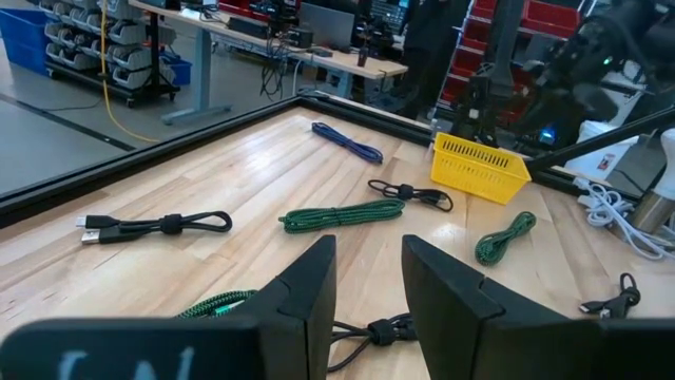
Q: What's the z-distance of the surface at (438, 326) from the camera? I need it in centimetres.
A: 7.7
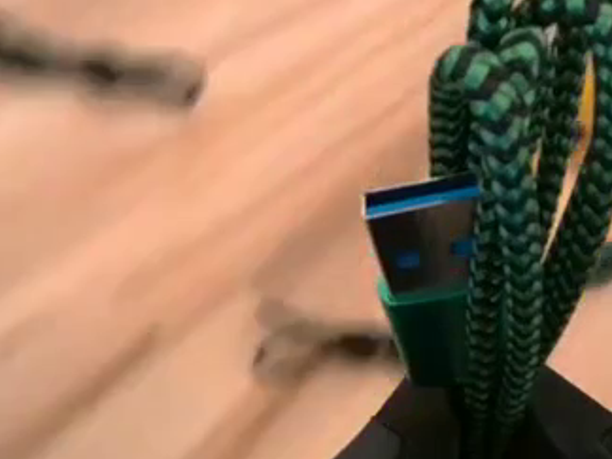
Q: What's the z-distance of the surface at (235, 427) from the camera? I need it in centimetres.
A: 30.4
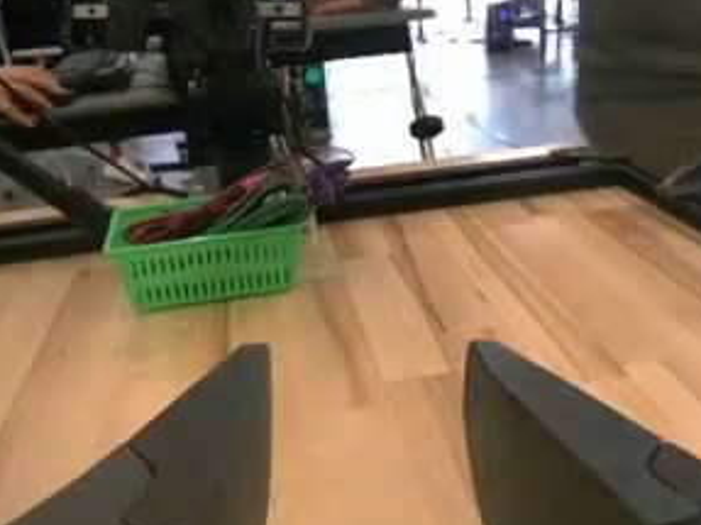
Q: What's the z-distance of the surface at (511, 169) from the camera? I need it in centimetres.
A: 83.6
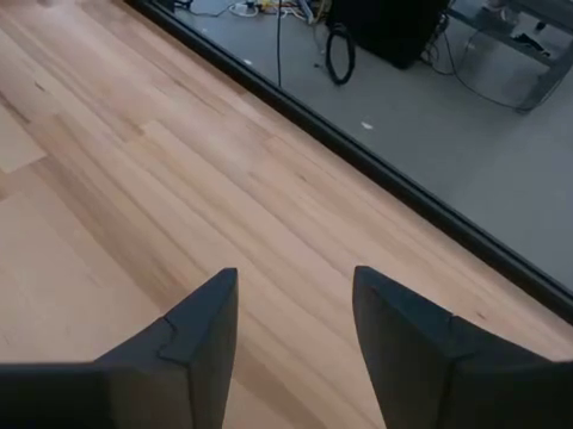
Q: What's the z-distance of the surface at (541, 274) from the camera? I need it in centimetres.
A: 42.0
